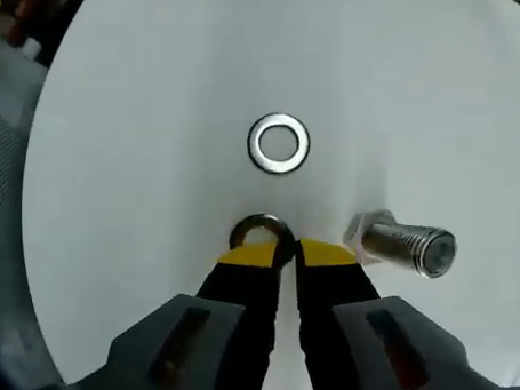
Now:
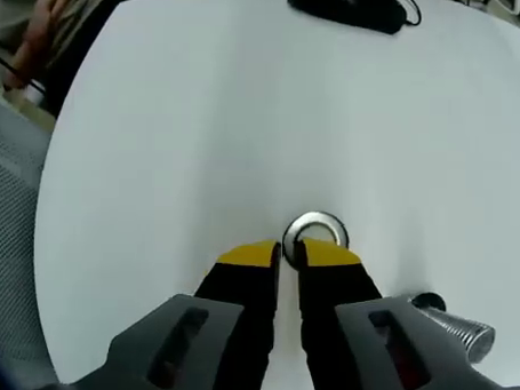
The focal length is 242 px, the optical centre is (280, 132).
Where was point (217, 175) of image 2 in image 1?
[194, 84]
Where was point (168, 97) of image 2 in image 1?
[158, 24]
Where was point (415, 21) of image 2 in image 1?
out of view
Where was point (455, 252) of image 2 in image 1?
[421, 179]
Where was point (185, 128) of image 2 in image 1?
[170, 47]
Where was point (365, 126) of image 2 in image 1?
[333, 49]
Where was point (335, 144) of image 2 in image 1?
[303, 61]
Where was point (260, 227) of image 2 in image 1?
[227, 128]
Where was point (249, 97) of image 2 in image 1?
[229, 21]
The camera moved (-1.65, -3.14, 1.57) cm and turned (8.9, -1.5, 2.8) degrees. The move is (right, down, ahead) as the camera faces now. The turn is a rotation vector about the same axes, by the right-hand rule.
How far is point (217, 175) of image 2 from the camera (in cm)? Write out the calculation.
Same point in image 1: (194, 84)
Lens distortion: too large to triangulate
Depth ≈ 14.0 cm
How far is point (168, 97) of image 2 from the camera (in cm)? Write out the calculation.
Same point in image 1: (158, 24)
Lens distortion: too large to triangulate
Depth ≈ 16.6 cm
